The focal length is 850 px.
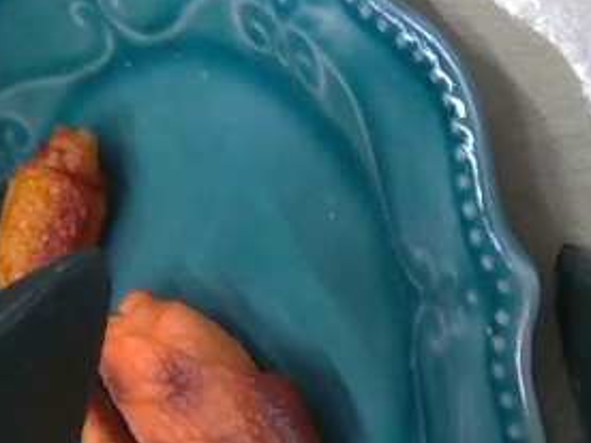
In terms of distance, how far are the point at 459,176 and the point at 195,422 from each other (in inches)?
3.15

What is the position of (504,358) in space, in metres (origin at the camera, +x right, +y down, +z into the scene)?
(0.034, 0.022, 0.135)

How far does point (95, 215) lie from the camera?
211mm

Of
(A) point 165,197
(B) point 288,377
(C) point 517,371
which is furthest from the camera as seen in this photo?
(A) point 165,197

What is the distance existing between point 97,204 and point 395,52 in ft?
0.32

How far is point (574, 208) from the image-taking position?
0.486ft

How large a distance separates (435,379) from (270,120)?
0.07 meters

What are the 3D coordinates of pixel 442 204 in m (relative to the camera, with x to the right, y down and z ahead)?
(0.025, -0.003, 0.140)

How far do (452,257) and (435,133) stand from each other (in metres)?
0.02

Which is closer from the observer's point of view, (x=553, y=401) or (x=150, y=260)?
(x=553, y=401)

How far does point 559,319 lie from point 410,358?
2.9 cm

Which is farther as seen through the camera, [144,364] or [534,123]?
[144,364]

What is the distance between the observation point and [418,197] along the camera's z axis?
0.14 m

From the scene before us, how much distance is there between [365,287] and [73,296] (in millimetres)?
59

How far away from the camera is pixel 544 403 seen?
157 mm

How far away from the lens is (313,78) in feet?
0.54

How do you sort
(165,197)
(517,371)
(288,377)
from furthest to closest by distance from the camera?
(165,197), (288,377), (517,371)

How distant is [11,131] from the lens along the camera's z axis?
0.778 ft

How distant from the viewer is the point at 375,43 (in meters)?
0.15

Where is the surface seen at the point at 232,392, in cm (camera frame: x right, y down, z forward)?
(-1.3, 3.5, 17.6)

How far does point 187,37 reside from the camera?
0.19m

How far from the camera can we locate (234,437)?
6.87 inches
